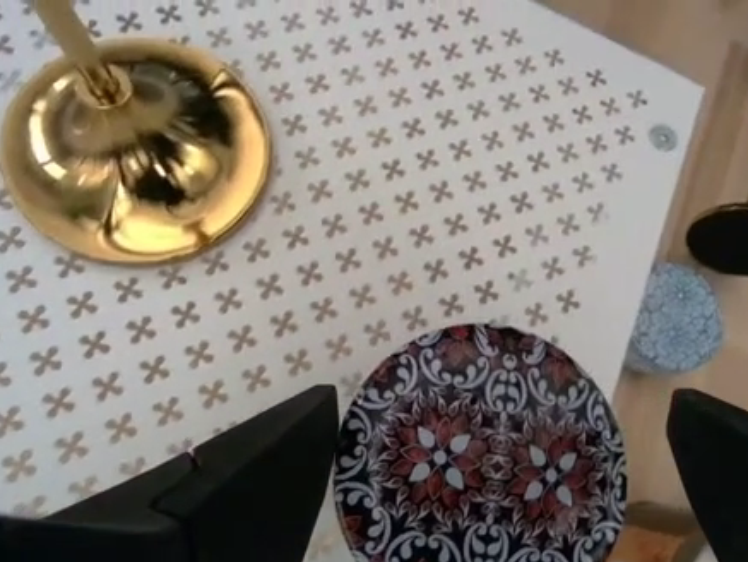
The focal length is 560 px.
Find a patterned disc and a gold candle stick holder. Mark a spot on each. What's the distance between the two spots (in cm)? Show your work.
Patterned disc: at (481, 473), depth ≈ 11.0 cm
Gold candle stick holder: at (134, 136), depth ≈ 14.2 cm
Offset across the image ≈ 11.7 cm
Depth offset = 14.2 − 11.0 = 3.2 cm
Straight-line distance = √(offset across the image² + depth offset²) = √(11.7² + 3.2²) = 12.1 cm
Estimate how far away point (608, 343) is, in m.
0.169
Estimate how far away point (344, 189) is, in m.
0.164
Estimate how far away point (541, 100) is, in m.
0.188
